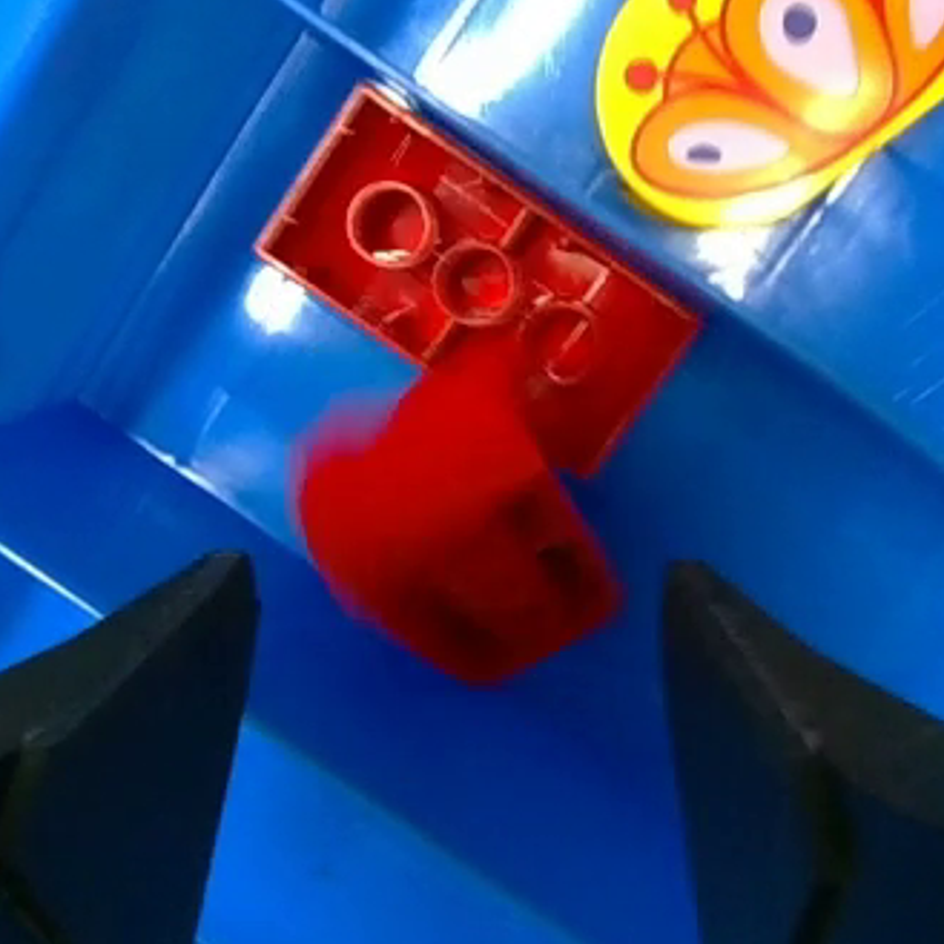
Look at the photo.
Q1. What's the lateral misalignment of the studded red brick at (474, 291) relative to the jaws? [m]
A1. Right 0.002 meters

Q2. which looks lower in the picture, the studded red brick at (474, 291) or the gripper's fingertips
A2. The gripper's fingertips

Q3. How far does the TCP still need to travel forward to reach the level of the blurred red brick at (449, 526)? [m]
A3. ~0.026 meters

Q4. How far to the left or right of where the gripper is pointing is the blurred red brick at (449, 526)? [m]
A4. Left 0.002 meters

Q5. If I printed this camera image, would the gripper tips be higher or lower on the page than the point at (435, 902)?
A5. Higher

